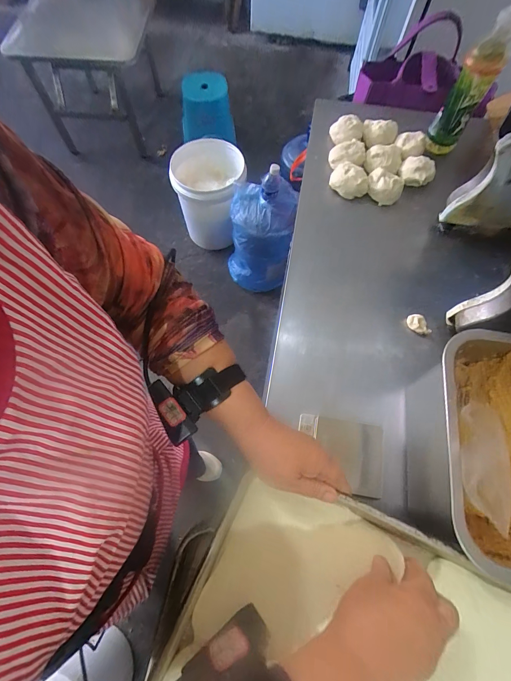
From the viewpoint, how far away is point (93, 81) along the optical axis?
1.548 meters

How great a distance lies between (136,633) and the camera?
0.979 meters

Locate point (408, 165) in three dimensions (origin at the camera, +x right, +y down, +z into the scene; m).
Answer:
(0.315, -0.360, 0.688)

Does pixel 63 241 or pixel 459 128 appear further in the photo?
pixel 459 128

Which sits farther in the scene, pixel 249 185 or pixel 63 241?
pixel 249 185

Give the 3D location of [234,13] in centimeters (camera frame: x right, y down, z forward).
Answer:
(-12.0, -177.2, 182.8)

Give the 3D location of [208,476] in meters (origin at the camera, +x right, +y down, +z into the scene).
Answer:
(-0.181, 0.517, 1.154)

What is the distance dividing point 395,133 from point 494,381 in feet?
1.931

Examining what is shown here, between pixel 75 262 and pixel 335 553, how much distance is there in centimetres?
36.2

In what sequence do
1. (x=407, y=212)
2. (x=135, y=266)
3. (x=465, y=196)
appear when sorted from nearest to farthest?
(x=135, y=266) → (x=465, y=196) → (x=407, y=212)

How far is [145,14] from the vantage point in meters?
1.780

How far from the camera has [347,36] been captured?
6.289 feet

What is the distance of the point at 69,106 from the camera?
1627 millimetres

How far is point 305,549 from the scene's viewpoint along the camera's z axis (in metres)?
0.323

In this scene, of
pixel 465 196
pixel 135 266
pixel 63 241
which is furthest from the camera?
pixel 465 196

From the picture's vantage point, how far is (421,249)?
0.637 m

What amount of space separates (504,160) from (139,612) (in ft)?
4.918

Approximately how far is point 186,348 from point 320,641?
26.3 centimetres

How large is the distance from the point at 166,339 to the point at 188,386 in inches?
2.13

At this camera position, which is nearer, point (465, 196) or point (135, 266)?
point (135, 266)

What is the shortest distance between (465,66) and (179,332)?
0.796 meters

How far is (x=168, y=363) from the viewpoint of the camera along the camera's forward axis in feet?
1.052

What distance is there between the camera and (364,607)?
0.246m
